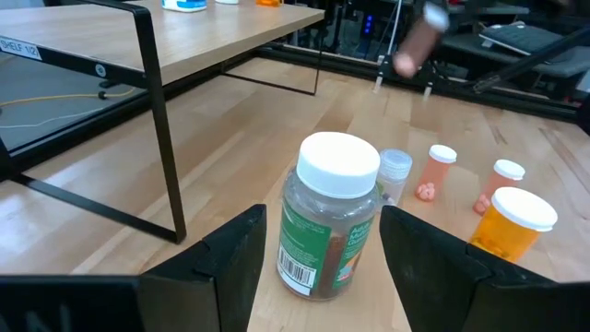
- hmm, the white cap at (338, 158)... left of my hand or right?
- Right.
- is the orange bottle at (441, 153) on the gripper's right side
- Yep.
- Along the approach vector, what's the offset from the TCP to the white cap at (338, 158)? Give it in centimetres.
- ~7.3 cm.
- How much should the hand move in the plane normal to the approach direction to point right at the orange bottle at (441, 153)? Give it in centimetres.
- 13.7 cm right; 3.4 cm down.
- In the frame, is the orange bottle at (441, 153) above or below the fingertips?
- Above.
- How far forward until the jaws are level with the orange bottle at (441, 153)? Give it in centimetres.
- ~19.8 cm.
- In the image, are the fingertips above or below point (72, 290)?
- Above.
